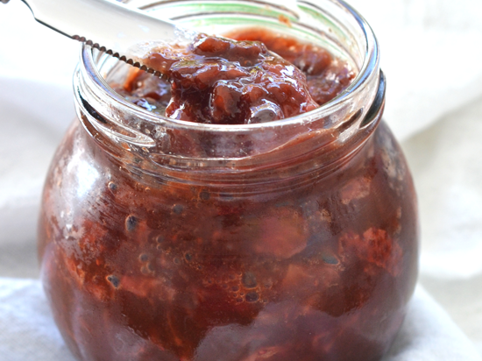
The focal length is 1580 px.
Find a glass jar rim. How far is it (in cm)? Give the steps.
Location: (241, 137)
Edge pixels: (77, 104), (378, 51)
Span in the image = sqrt((378 - 77)^2 + (104 - 51)^2) = 306 px
Real span: about 6.3 cm
Depth = focal length * real span / span in the image = 1580 * 6.3 / 306 = 32.5 cm
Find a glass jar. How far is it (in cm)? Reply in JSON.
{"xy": [233, 229], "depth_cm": 32.0}
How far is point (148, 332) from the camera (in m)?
0.326
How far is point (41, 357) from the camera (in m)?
0.376
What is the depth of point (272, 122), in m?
0.314
